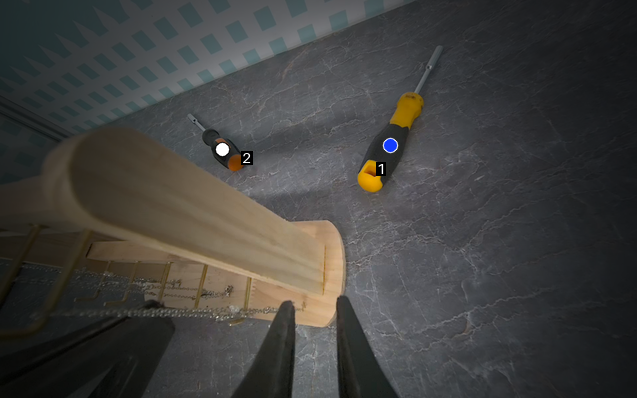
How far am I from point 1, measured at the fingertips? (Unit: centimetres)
17.4

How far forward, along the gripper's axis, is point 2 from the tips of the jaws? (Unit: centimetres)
23.4

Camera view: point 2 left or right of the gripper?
left

